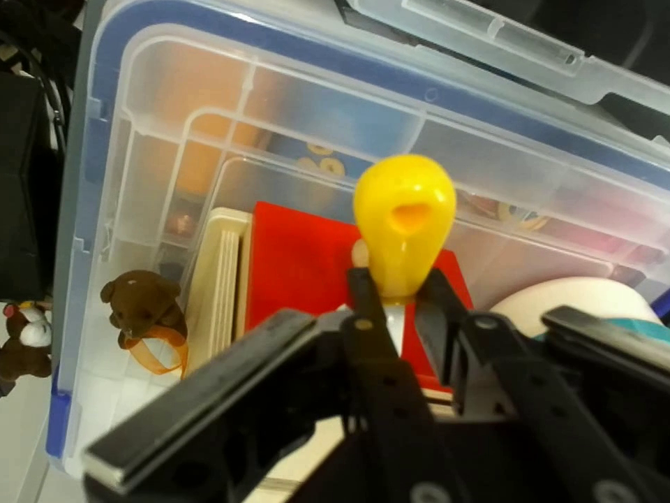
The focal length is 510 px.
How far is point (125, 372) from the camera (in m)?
0.378
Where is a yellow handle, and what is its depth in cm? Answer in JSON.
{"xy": [405, 194], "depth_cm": 14.0}
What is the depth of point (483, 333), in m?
0.123
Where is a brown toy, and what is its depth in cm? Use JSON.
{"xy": [23, 358], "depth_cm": 47.9}
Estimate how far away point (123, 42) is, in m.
0.217
